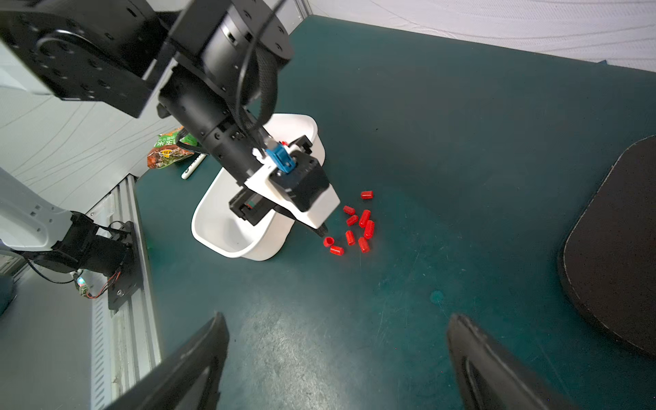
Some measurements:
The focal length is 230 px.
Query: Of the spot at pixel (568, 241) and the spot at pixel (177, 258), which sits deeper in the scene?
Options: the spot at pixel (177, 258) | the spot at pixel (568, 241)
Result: the spot at pixel (177, 258)
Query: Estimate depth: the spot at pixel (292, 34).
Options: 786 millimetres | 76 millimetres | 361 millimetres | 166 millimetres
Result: 786 millimetres
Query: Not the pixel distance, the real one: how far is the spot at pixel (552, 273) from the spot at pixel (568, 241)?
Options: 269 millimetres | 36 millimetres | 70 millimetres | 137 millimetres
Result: 36 millimetres
